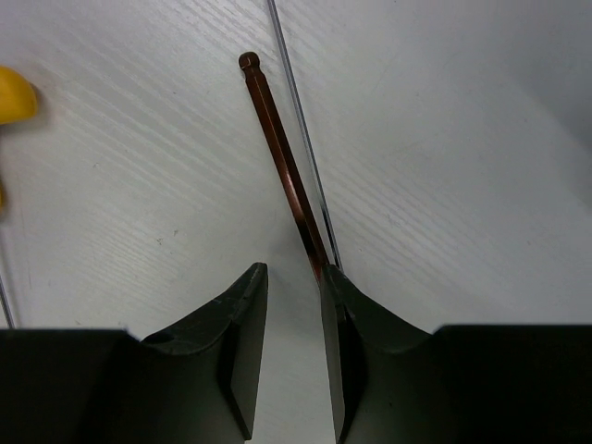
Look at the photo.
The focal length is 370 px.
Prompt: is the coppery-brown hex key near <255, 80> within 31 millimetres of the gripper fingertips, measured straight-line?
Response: No.

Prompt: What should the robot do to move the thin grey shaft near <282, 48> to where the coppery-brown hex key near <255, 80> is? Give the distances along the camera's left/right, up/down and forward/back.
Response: Left 10 millimetres / down 13 millimetres / back 1 millimetre.

